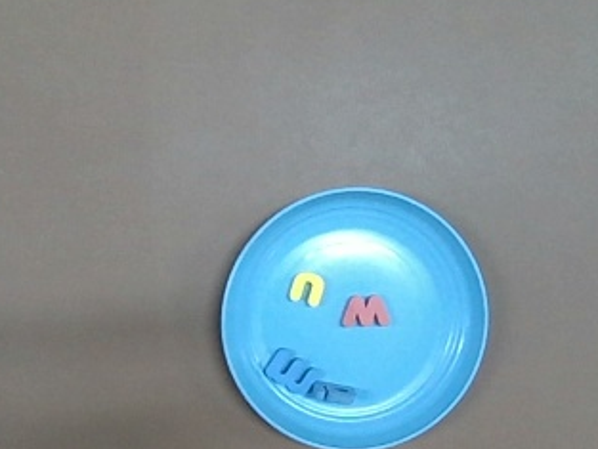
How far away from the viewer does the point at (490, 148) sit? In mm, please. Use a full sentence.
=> The picture puts the point at (490, 148) at a depth of 574 millimetres.
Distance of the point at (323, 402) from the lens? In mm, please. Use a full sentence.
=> The point at (323, 402) is at a depth of 559 millimetres.
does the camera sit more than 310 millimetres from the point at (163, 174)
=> Yep
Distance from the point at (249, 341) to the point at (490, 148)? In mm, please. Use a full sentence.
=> Measured point to point, the point at (490, 148) and the point at (249, 341) are 232 millimetres apart.
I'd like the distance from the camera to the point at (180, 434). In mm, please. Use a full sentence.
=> From where the picture was taken, the point at (180, 434) is about 559 millimetres away.
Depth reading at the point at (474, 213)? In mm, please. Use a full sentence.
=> In this image, the depth of the point at (474, 213) is roughly 574 millimetres.
